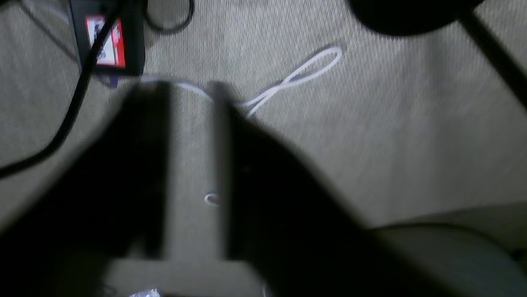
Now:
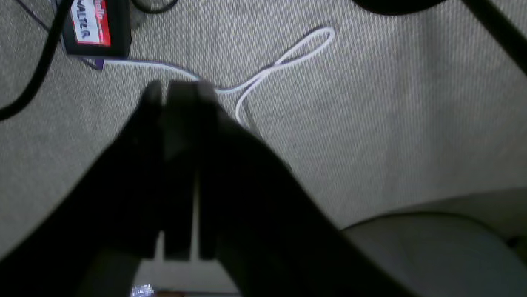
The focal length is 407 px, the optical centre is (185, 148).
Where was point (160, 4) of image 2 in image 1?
[173, 24]
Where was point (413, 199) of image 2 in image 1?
[418, 211]
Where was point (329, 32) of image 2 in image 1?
[336, 52]
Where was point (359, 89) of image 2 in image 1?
[365, 106]
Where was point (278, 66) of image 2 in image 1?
[287, 83]
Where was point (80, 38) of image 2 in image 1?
[97, 59]
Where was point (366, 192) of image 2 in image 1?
[371, 203]
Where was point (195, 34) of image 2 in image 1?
[206, 52]
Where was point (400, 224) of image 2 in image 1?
[405, 234]
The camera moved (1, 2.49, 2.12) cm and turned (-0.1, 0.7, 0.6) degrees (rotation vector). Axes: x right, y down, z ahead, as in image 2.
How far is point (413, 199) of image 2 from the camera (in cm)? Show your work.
Same point in image 1: (418, 211)
Lens distortion: small
With the camera's turn undone = (418, 211) rotated by (0.1, -0.7, -0.6) degrees = (412, 207)
Parallax in y = 207 - 199 = 8 px, too small to triangulate
Depth ~ 103.3 cm
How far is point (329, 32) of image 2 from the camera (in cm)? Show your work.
Same point in image 1: (336, 52)
Lens distortion: small
With the camera's turn undone = (336, 52) rotated by (0.1, -0.7, -0.6) degrees = (329, 50)
Parallax in y = 50 - 32 = 18 px
Pixels from centre = 50 - 148 = -98 px
Depth = (focal length * move down - pixels from centre * move ahead) / parallax = (407 * 2.49 - (-98) * 2.12) / 18 = (1013.43 - (-207.76)) / 18 = 1221.19 / 18 = 67.8 cm
